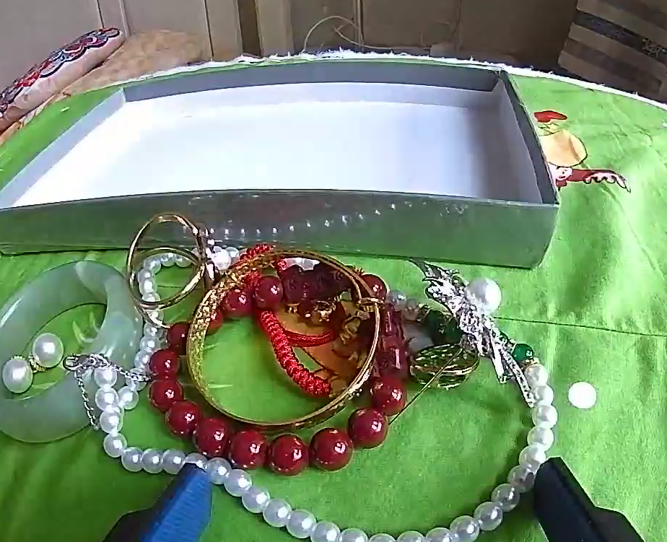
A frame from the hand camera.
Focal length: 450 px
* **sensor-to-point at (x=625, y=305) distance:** 14.7cm
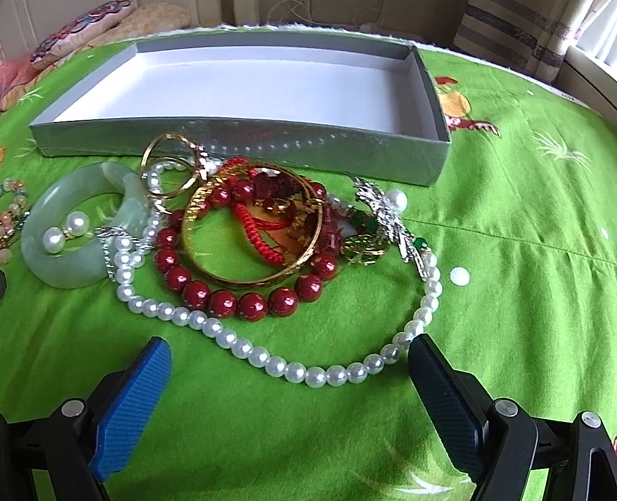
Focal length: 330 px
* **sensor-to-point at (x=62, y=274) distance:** 12.2cm
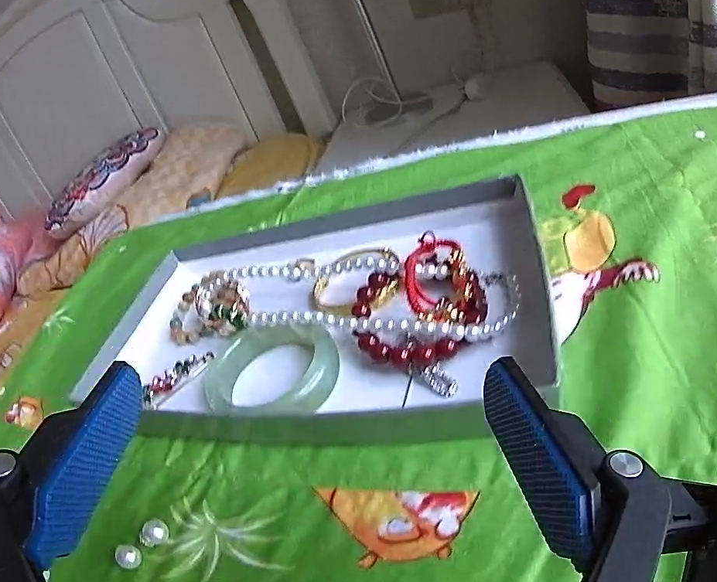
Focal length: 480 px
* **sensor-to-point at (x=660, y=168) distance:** 28.6cm
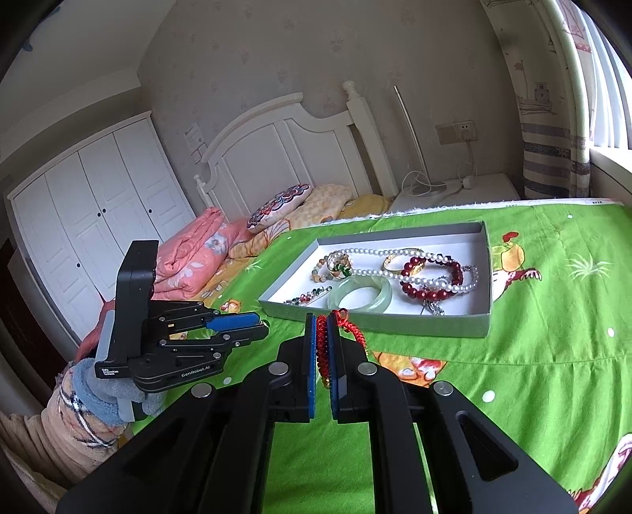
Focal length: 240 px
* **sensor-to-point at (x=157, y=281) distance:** 107.6cm
